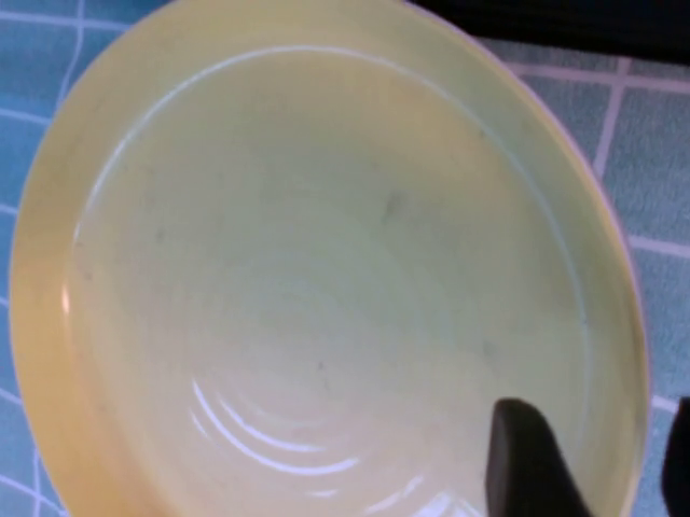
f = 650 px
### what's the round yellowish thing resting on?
It's resting on a blue surface with a grid of pale lines.

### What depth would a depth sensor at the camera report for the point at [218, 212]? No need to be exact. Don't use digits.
twenty-two centimetres

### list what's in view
A pale yellow plate, a blue surface with pale grid lines, dark gripper fingers at the lower right and a black object along the top edge.

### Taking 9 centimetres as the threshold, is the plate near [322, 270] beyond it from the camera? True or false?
true

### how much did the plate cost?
Can't tell, the photo doesn't show its price.

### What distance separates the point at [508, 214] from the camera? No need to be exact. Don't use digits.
eighteen centimetres

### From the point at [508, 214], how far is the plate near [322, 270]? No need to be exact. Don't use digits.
six centimetres

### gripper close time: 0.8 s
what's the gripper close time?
The gripper close time is 0.8 s.

